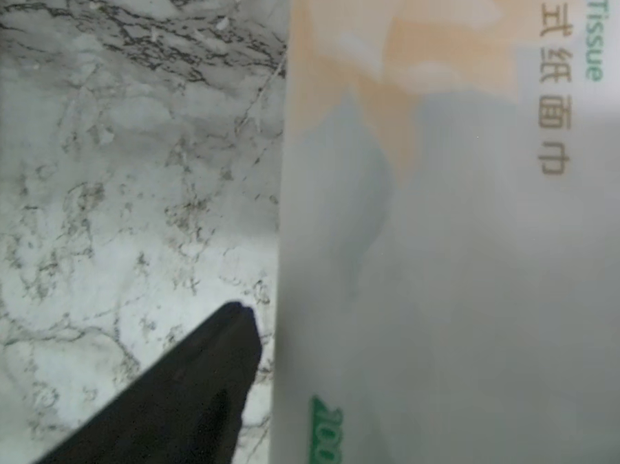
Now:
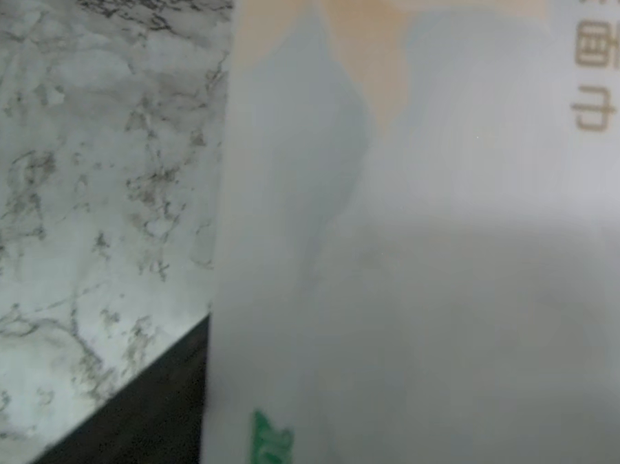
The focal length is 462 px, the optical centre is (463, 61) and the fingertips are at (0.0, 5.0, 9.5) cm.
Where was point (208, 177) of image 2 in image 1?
[235, 207]
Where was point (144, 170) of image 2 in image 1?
[180, 200]
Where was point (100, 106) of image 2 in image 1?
[144, 145]
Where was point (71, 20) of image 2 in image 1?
[121, 72]
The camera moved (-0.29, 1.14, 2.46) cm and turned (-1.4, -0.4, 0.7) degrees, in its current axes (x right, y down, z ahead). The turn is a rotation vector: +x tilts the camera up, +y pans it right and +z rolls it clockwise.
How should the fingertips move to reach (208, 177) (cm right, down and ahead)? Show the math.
In image 1: (235, 207)
Lens distortion: small
Corrected for the turn = (235, 207) rotated by (1.4, 0.4, -0.7) degrees = (242, 197)
Shift in x = 242 - 208 = 34 px
Pixels from centre = 242 - 463 = -221 px
Depth = (focal length * move right - pixels from centre * move ahead) / shift = (462 * (-0.29) - (-221) * 2.46) / 34 = (-133.98 - (-543.66)) / 34 = 409.68 / 34 = 12.0 cm
Right of the camera = (x - centre x) * depth / focal length = (208 - 463) * 12.0 / 462 = -6.6 cm
Down from the camera = (y - centre y) * depth / focal length = (177 - 61) * 12.0 / 462 = 3.0 cm
From the fingertips = (right, down, depth) - fingertips = (-6.6, 3.0, 12.0) - (0.0, 5.0, 9.5) = (-6.6, -2.0, 2.5) cm
Between the fingers? no
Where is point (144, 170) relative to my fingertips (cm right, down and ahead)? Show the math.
In image 1: (180, 200)
Lens distortion: small
Corrected for the turn = (180, 200) rotated by (1.4, 0.4, -0.7) degrees = (188, 191)
Shift in x = 188 - 144 = 44 px
Pixels from centre = 188 - 463 = -275 px
Depth = (focal length * move right - pixels from centre * move ahead) / shift = (462 * (-0.29) - (-275) * 2.46) / 44 = (-133.98 - (-676.5)) / 44 = 542.52 / 44 = 12.3 cm
Right of the camera: about -8.5 cm
Down from the camera: about 2.7 cm
From the fingertips = (right, down, depth) - fingertips = (-8.5, 2.7, 12.3) - (0.0, 5.0, 9.5) = (-8.5, -2.3, 2.8) cm
Between the fingers? no
